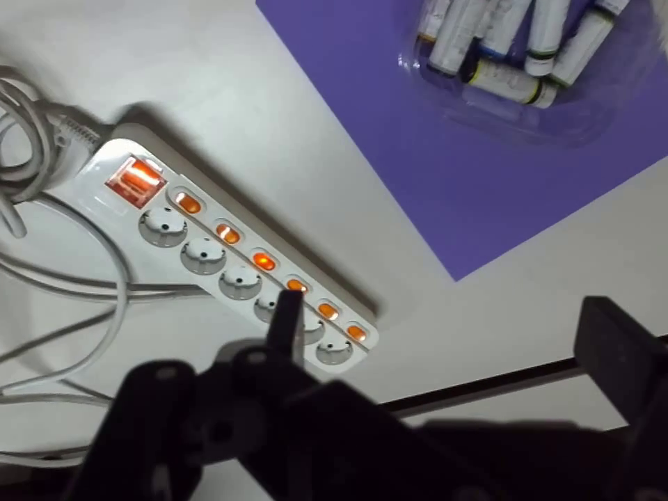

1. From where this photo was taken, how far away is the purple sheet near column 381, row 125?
about 437 mm
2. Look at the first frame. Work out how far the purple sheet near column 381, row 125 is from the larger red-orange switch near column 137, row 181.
about 204 mm
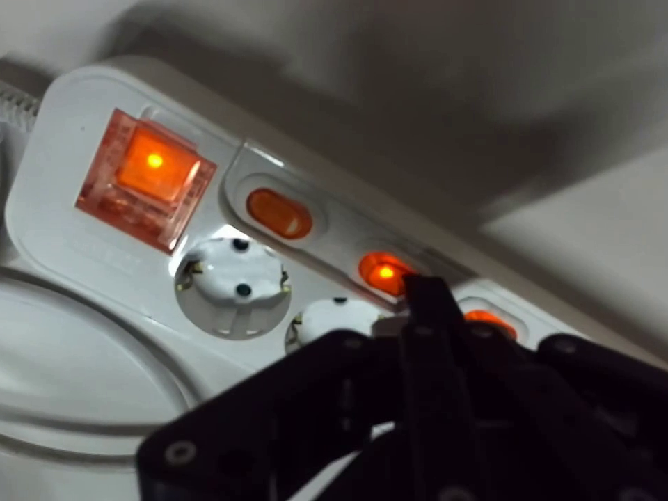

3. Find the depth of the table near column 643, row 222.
about 200 mm
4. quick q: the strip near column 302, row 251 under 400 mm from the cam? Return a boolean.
true
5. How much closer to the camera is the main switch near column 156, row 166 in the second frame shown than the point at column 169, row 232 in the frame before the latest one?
295 mm
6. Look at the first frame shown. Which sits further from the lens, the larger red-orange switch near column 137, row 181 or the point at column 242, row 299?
the point at column 242, row 299
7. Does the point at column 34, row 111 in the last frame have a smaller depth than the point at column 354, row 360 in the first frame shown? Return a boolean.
true
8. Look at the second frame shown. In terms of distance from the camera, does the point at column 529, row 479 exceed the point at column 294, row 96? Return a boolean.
false
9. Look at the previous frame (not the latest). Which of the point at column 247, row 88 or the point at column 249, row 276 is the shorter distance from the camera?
the point at column 247, row 88
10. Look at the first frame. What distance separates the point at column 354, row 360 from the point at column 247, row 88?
about 288 mm
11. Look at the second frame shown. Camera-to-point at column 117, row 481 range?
about 79 mm
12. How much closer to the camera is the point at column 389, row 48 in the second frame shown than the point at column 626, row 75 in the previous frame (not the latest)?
246 mm
